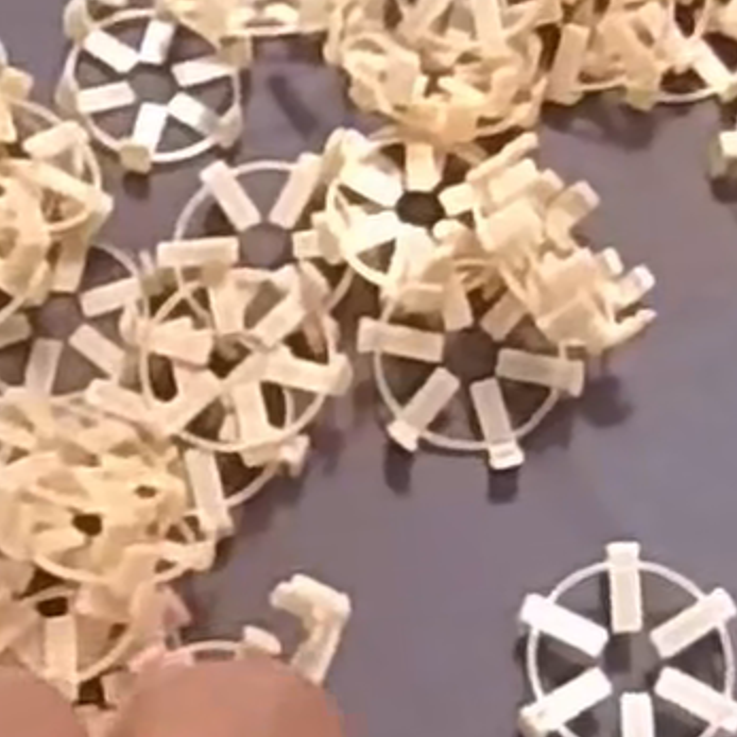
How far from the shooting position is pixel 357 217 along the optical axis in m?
0.492

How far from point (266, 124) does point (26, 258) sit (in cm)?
9.6

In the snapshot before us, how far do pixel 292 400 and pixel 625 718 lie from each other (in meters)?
0.128

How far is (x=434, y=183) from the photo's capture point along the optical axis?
0.500m

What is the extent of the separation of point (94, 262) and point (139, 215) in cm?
2.0

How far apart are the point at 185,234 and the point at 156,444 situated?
71 mm

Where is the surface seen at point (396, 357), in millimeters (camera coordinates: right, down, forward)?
(8, -3, 487)

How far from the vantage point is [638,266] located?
1.646 feet

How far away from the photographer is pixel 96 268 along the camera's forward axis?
51.0 centimetres

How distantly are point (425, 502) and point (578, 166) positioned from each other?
123 millimetres

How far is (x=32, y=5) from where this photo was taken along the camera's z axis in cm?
54.3

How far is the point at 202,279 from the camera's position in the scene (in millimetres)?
484

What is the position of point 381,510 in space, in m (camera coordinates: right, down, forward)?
(0.004, 0.041, 0.479)

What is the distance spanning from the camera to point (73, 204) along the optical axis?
0.499m

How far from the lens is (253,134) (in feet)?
1.736

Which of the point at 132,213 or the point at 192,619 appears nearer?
the point at 192,619

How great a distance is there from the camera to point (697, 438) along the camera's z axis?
19.14 inches

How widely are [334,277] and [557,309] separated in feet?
0.222

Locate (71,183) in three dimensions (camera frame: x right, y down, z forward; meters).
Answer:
(-0.087, -0.055, 0.491)

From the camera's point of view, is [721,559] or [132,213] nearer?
[721,559]
